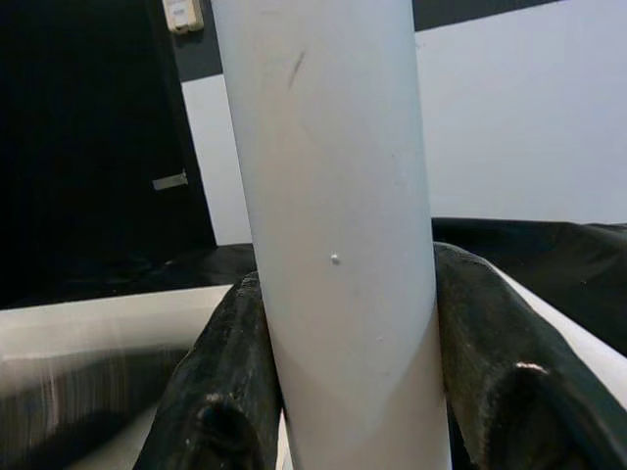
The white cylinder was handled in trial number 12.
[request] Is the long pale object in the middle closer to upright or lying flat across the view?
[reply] It appears close to upright, with a slight tilt in the view.
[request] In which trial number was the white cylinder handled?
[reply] Trial 12
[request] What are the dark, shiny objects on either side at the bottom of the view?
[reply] The gripper's fingers
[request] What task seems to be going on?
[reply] A gripper is grasping or handling a long white cylinder.
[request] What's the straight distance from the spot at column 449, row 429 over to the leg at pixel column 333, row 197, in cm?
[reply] 5.3
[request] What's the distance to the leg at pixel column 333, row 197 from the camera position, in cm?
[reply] 6.3
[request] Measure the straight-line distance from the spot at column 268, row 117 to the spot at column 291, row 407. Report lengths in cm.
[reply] 5.2
